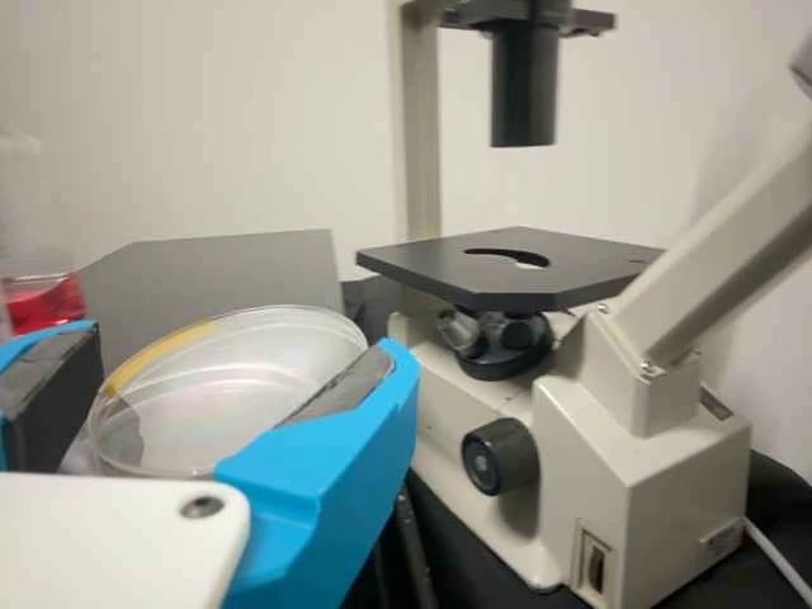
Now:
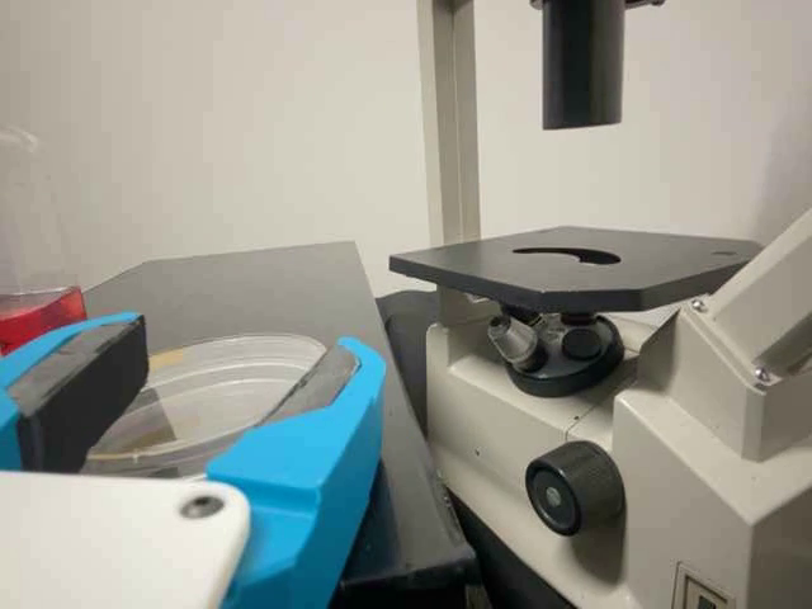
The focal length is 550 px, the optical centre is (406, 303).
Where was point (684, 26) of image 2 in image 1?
[609, 90]
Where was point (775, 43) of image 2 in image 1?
[681, 111]
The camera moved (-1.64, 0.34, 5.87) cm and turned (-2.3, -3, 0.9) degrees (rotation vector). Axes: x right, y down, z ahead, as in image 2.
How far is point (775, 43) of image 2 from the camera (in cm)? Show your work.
In image 1: (681, 111)
Lens distortion: small
With the camera's turn undone = (681, 111) rotated by (2.3, 3, -0.9) degrees = (719, 75)
Shift in x = 719 - 775 = -56 px
Pixels from centre = 719 - 406 = 313 px
Depth = (focal length * move right - pixels from centre * move ahead) / shift = (550 * (-1.64) - 313 * 5.87) / (-56) = (-902 - 1837.31) / (-56) = -2739.31 / (-56) = 48.9 cm
